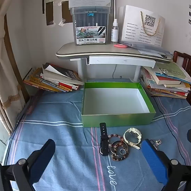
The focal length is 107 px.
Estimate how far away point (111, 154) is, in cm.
32.8
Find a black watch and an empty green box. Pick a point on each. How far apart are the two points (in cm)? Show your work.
Black watch: at (103, 140), depth ≈ 29.4 cm
Empty green box: at (115, 118), depth ≈ 36.7 cm
Difference across the image ≈ 7.1 cm
Depth difference = 36.7 − 29.4 = 7.3 cm
Straight-line distance = √(difference across the image² + depth difference²) = √(7.1² + 7.3²) = 10.2 cm
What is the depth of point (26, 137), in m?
0.354
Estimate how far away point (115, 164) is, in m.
0.303
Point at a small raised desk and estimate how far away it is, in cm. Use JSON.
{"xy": [111, 53], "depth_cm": 31.5}
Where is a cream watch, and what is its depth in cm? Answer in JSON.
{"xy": [132, 136], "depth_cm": 37.5}
